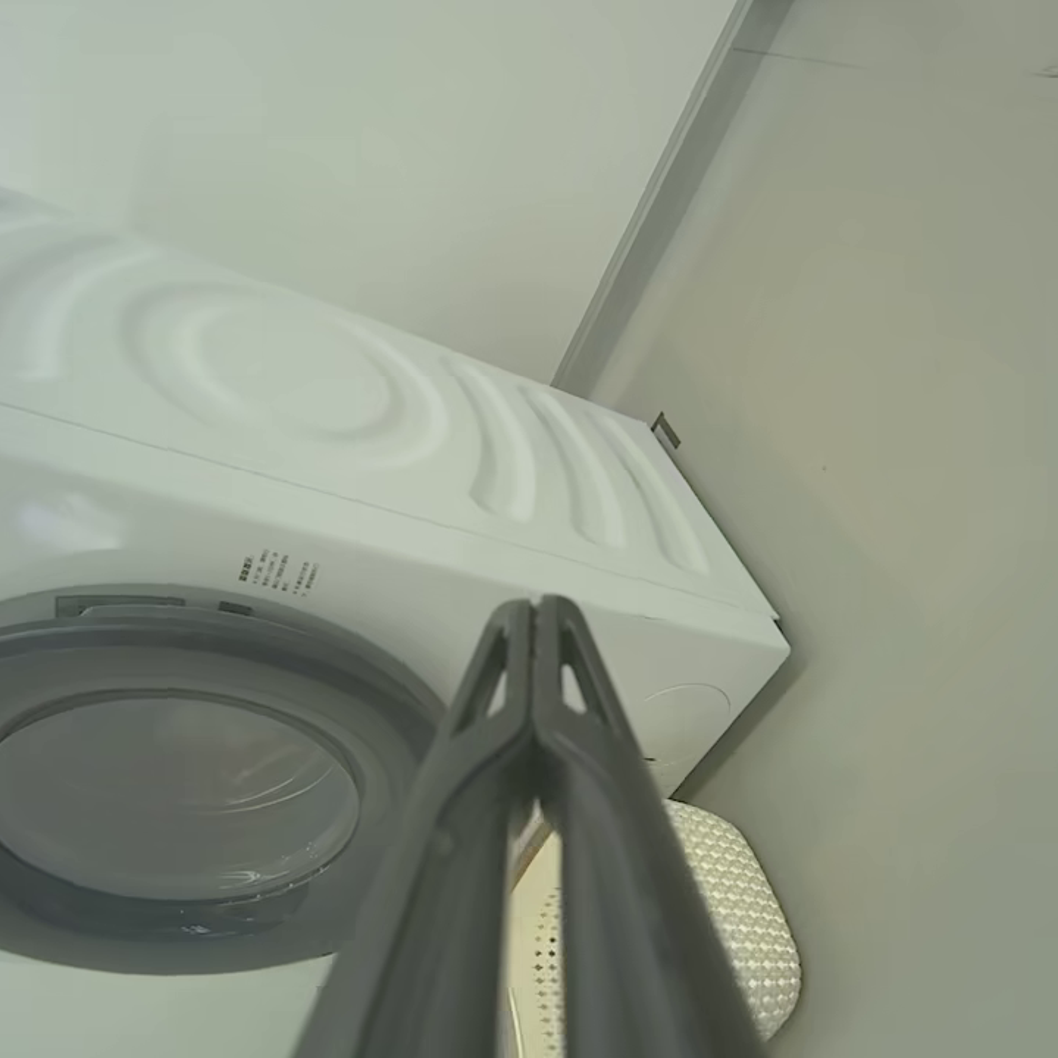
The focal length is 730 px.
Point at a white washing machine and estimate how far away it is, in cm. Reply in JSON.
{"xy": [83, 523], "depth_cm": 41.9}
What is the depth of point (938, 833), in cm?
48.5
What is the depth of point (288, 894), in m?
0.664
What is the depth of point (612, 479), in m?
0.722
